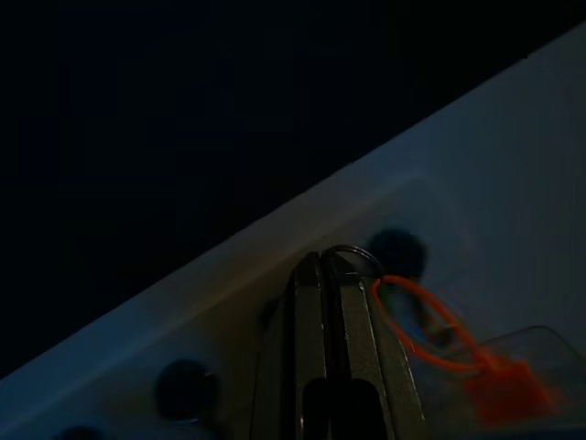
What's the distance from my viewpoint to the dark hook knob near (396,256)?
Options: 12.1 centimeters | 6.7 centimeters
Answer: 12.1 centimeters
i need the depth for point (123,349)
Options: 6.0 centimeters | 12.3 centimeters
Answer: 12.3 centimeters
Work out how far point (288,132) is from the camera's viewpoint.
Options: 31.5 centimeters | 20.1 centimeters | 49.3 centimeters | 12.9 centimeters
Answer: 12.9 centimeters
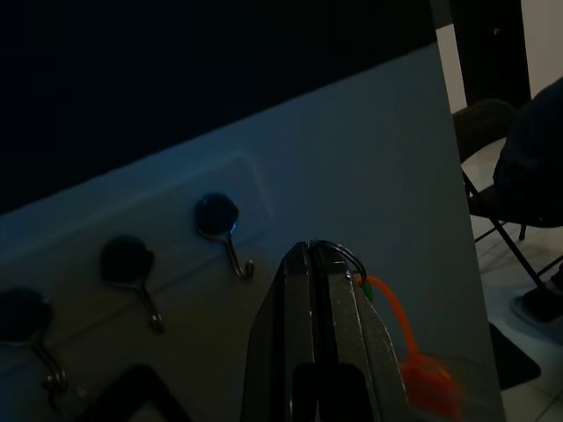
What's the distance from my viewpoint to the hook near (220,223)?
Options: 8.9 centimeters | 41.3 centimeters | 14.8 centimeters | 24.8 centimeters
Answer: 14.8 centimeters
i need the depth for point (240,105)
Options: 26.7 centimeters | 45.2 centimeters | 15.8 centimeters
Answer: 15.8 centimeters
Work out how far point (310,49) is from the camera's viewpoint.
Options: 32.5 centimeters | 17.3 centimeters | 61.0 centimeters
Answer: 17.3 centimeters
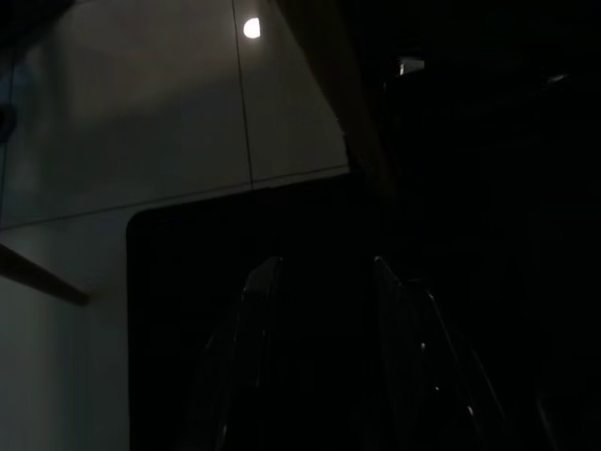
What's the distance from my viewpoint to point (96,134)?
Options: 30.4 centimeters | 81.4 centimeters | 18.6 centimeters | 49.7 centimeters
Answer: 81.4 centimeters
i need the depth for point (267,22)
Options: 346.5 centimeters | 168.8 centimeters | 711.1 centimeters | 82.2 centimeters
Answer: 82.2 centimeters
Work out how far point (47,318) is from the camera's viewpoint.
Options: 119.9 centimeters | 72.5 centimeters
Answer: 72.5 centimeters
